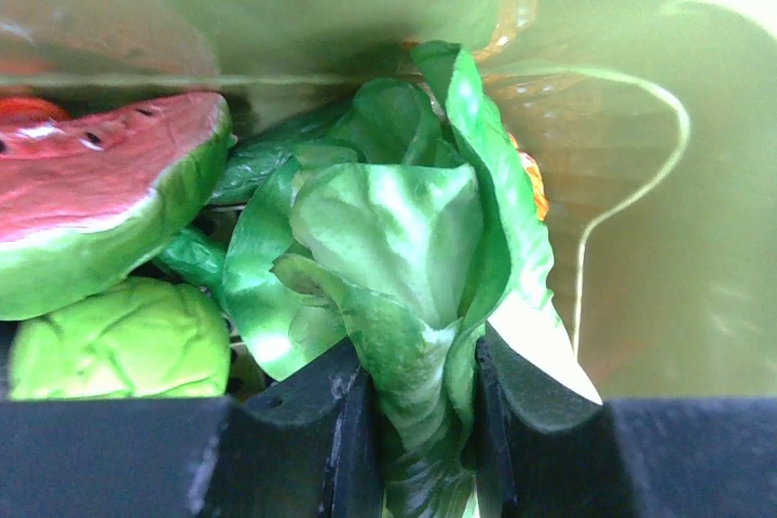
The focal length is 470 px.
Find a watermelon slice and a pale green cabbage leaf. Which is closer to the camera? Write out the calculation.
Watermelon slice: pixel (96, 194), depth ≈ 12.9 cm
Pale green cabbage leaf: pixel (404, 243), depth ≈ 10.0 cm
Comparison: 10.0 < 12.9
Answer: pale green cabbage leaf
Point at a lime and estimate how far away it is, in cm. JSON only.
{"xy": [122, 345], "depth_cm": 14.5}
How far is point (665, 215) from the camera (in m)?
0.190
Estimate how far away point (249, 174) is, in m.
0.183
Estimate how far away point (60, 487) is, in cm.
3.0
